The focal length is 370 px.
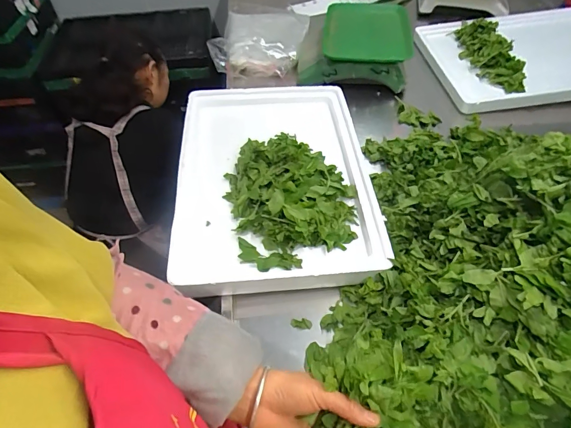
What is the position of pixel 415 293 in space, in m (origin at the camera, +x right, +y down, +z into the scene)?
(0.188, 0.115, 0.529)

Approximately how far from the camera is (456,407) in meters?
0.438

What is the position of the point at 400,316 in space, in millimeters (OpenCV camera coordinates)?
(163, 146, 521)

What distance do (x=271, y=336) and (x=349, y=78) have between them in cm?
66.9

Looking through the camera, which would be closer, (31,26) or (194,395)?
(194,395)

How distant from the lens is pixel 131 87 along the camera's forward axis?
1010mm

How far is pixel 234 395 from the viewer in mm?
352

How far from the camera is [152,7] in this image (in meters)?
1.537

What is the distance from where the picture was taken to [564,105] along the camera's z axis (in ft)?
3.078

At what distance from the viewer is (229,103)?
2.814ft

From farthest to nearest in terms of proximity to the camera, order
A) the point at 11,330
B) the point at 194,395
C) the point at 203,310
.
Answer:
the point at 203,310 → the point at 194,395 → the point at 11,330

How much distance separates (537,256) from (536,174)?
10.8 centimetres

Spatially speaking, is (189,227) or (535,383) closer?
(535,383)

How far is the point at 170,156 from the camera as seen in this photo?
3.403 feet

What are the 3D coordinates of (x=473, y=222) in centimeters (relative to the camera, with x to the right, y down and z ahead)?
(27.9, 1.3, 54.5)

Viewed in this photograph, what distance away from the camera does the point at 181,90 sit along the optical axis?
1299 millimetres

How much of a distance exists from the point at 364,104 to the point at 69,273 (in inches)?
34.98

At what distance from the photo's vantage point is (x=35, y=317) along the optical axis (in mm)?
190

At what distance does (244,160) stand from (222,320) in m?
0.356

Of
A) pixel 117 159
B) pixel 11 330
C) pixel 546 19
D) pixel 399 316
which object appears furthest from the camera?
pixel 546 19

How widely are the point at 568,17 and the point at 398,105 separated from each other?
0.654 m

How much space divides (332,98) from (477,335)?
60.8 centimetres

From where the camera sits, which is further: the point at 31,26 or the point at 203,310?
the point at 31,26
